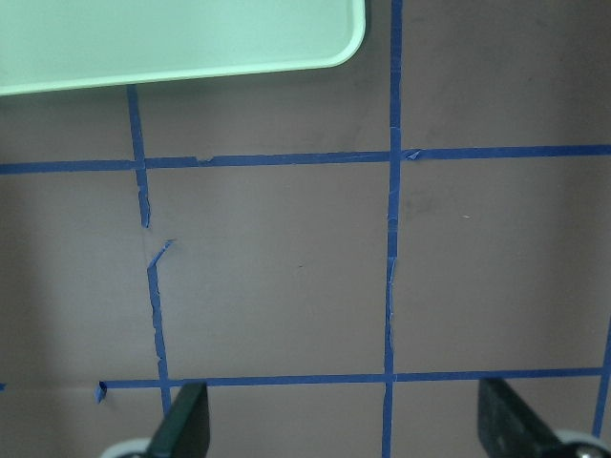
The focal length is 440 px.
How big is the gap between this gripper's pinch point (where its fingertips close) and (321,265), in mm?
288

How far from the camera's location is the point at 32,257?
443 millimetres

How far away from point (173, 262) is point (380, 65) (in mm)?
275

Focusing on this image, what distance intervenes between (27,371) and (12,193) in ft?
0.64

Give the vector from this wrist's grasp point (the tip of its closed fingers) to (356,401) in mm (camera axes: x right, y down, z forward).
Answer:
(42, 130, 326)

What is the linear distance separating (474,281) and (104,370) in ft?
1.31

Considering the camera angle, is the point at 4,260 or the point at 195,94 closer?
the point at 195,94

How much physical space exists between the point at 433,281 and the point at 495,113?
6.81 inches

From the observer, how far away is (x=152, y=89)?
40.4cm

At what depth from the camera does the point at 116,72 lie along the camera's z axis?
1.310 feet

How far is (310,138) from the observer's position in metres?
0.42

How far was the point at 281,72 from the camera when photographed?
1.317 feet

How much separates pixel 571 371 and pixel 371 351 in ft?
0.72

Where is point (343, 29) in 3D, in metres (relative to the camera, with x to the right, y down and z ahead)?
(0.032, -0.178, 0.390)

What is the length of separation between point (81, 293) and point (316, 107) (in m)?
0.30

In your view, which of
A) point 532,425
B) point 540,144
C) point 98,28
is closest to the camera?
point 532,425

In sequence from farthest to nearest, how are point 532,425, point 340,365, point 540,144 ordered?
point 340,365 → point 540,144 → point 532,425

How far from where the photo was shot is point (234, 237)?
17.30 inches

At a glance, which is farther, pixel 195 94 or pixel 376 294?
pixel 376 294

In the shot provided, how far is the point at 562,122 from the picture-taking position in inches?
16.29

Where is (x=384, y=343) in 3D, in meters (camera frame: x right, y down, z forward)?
(0.082, 0.120, 0.470)

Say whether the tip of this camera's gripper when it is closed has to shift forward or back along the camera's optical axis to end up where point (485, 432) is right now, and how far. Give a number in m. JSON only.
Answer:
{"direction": "back", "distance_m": 0.023}

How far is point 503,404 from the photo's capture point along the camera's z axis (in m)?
0.13

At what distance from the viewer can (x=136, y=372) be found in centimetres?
47.6

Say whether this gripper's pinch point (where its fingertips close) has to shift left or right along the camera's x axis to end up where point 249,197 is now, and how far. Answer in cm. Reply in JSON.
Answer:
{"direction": "left", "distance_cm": 6.8}

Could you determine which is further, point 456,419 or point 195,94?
point 456,419

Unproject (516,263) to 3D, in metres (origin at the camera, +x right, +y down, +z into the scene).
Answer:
(0.213, 0.034, 0.448)
